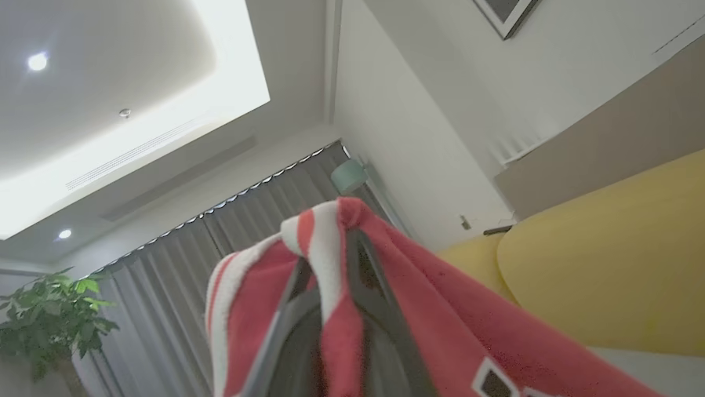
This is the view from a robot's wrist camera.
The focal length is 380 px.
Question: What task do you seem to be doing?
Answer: Gripping and lifting a piece of fabric.

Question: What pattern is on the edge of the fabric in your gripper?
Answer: It has red and white stripes along its edge.

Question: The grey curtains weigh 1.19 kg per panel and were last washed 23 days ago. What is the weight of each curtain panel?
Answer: 1.19 kg

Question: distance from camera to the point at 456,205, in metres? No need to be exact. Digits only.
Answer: 2.3

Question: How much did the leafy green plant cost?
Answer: I can't tell from the photo.

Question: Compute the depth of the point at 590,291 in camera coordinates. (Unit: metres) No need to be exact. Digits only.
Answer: 1.1

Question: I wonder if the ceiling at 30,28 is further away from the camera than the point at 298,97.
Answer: no

